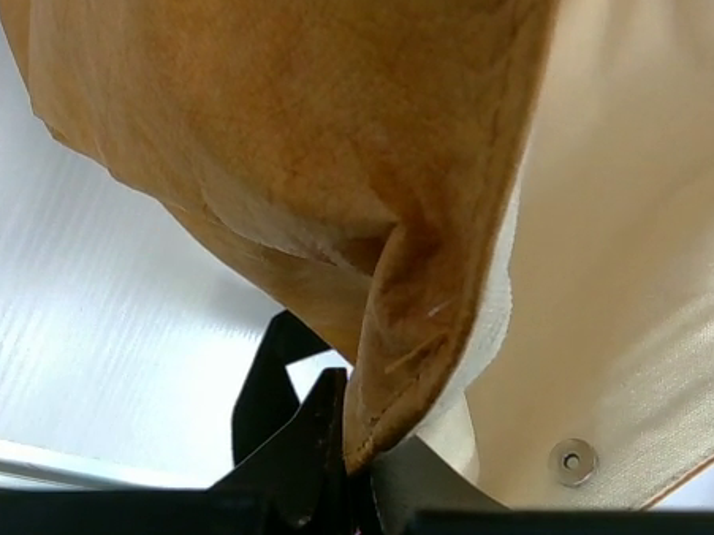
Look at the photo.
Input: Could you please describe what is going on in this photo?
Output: A dark gripper at the bottom of the view is pinching the edge of a creased brown item. A shiny cream-coloured piece with a metal fastener lies to the right, and a bright, pale surface is visible on the left.
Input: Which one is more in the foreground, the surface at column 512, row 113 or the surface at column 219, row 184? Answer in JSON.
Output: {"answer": "surface at column 512, row 113"}
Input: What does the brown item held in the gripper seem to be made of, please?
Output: Leather or a leather-like material
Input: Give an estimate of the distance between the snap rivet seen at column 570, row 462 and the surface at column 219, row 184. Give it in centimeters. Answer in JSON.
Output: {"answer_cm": 13.6}
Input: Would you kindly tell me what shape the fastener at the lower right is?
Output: It is round, with a small hole or dimple in its centre.
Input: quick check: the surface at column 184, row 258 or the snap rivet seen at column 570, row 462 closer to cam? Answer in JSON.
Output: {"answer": "snap rivet seen at column 570, row 462"}
